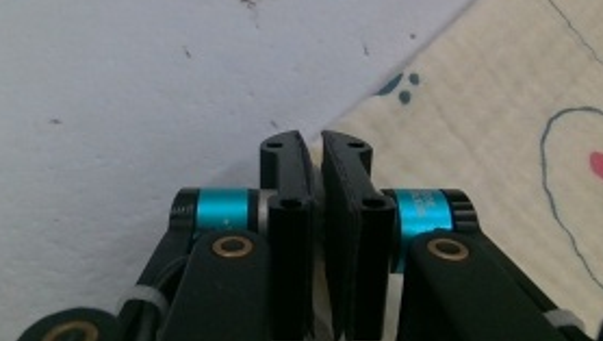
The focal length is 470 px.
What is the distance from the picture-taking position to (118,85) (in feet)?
0.40

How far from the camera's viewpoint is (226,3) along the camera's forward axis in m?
0.14

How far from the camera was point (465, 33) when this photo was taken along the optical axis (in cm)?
15.1

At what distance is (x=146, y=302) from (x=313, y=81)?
0.08 m

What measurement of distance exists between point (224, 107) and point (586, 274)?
9.2cm

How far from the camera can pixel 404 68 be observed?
0.462 feet

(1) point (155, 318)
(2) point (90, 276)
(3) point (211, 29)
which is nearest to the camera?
(1) point (155, 318)

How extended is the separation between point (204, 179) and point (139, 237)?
21 mm

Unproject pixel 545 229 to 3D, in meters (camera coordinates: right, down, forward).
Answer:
(0.055, 0.013, 0.111)

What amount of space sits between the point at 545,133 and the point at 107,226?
4.46 inches

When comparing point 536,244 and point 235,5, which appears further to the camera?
point 235,5

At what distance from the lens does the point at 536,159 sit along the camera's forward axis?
0.12 m

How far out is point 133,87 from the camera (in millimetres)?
121

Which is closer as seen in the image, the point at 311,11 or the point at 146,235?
the point at 146,235

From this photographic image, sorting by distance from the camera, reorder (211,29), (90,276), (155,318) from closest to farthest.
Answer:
(155,318) < (90,276) < (211,29)

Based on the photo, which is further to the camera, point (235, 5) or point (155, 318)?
point (235, 5)

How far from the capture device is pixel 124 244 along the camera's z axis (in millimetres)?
105

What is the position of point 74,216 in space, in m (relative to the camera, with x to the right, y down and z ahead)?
(-0.052, 0.010, 0.105)

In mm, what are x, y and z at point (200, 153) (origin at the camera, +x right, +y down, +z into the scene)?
(-26, -4, 118)

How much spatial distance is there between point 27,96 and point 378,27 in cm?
10.2

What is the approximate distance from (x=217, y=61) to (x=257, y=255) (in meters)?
0.08

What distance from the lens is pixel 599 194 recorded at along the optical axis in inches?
4.76

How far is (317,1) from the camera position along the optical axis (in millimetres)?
146
